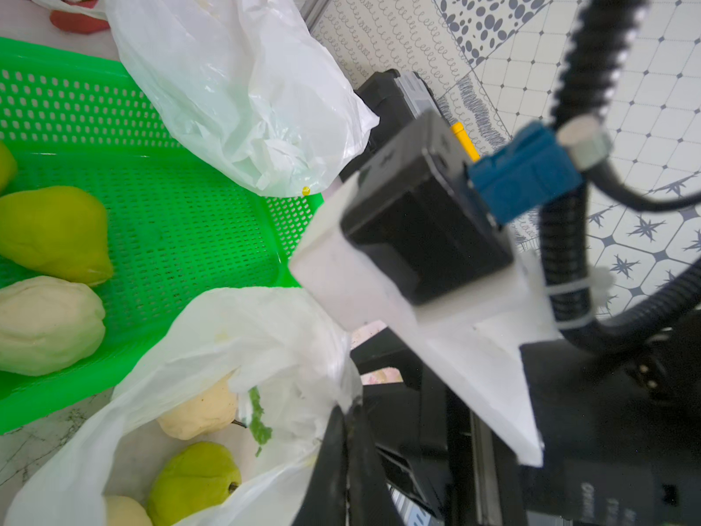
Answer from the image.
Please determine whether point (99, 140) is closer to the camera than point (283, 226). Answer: yes
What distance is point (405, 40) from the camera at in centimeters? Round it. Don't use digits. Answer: sixty-three centimetres
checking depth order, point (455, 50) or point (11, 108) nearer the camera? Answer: point (11, 108)
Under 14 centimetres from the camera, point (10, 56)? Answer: no
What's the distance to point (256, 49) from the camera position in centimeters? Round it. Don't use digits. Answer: thirty-three centimetres
